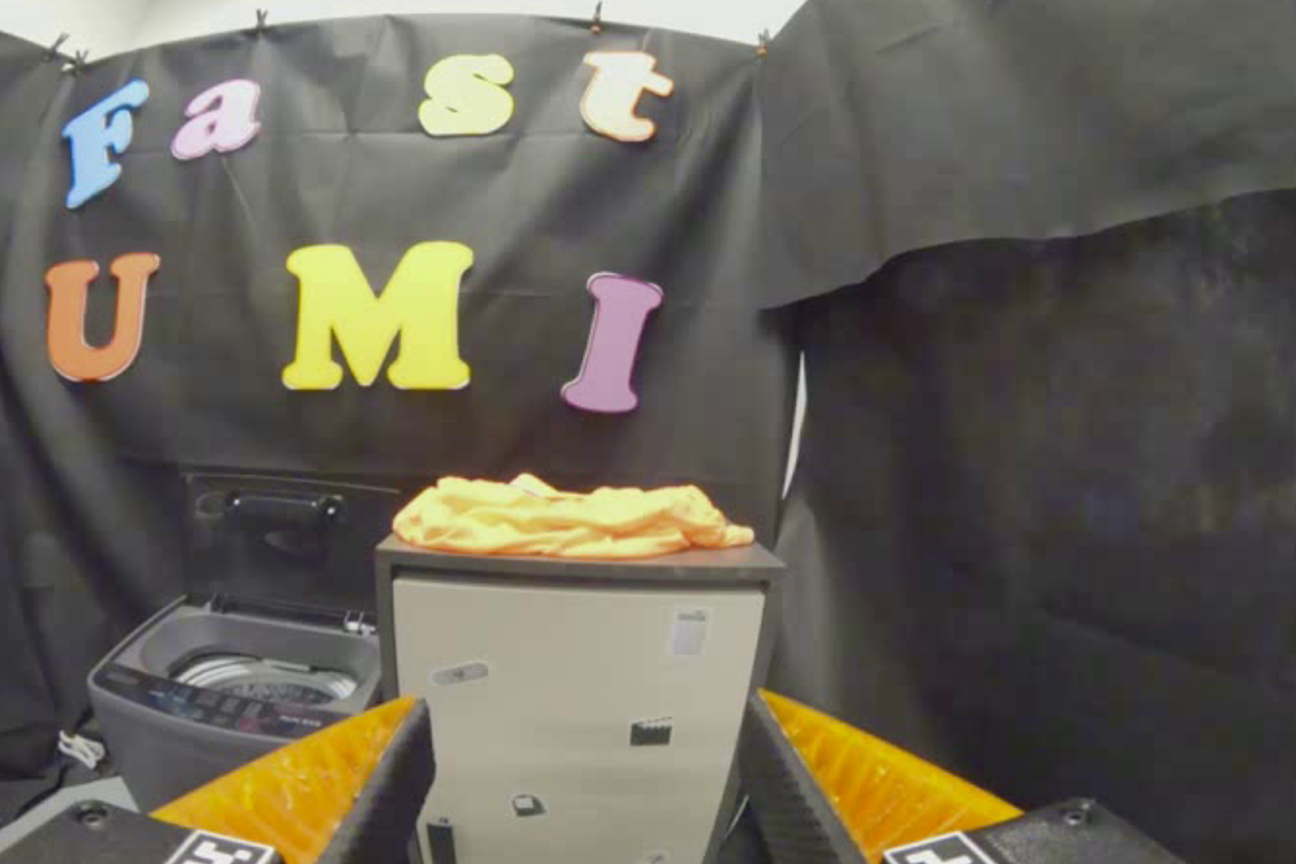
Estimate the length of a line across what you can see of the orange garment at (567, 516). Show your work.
Physical size ≈ 33.9 cm
Edges: (402, 509), (733, 523)
Size in pixels = sqrt((733 - 402)^2 + (523 - 509)^2) = 331 px
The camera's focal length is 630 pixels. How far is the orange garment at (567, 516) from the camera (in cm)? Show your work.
Distance from the camera = focal length * physical size / size in pixels = 630 * 33.9 / 331 = 64.5 cm
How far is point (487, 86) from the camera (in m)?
1.025
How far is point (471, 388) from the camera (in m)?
1.130
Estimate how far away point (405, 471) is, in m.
1.134
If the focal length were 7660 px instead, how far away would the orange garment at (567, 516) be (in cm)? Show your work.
Distance from the camera = focal length * physical size / size in pixels = 7660 * 33.9 / 331 = 784.5 cm
